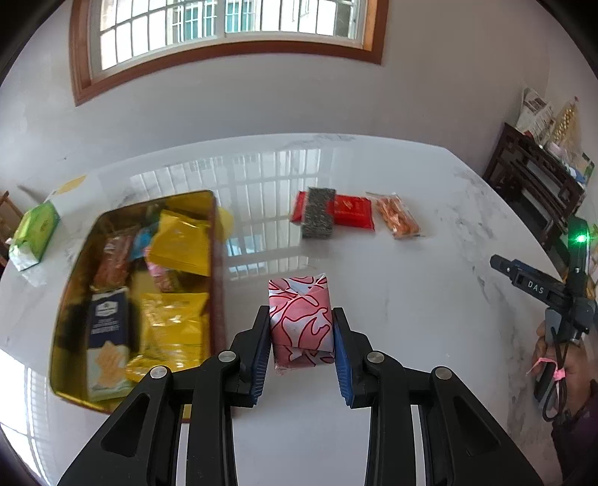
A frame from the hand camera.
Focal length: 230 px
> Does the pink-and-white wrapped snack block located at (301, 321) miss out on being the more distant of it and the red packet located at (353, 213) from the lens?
yes
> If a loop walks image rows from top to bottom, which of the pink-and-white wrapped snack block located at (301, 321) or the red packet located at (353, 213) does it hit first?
the red packet
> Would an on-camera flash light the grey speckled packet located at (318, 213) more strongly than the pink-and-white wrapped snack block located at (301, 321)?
no
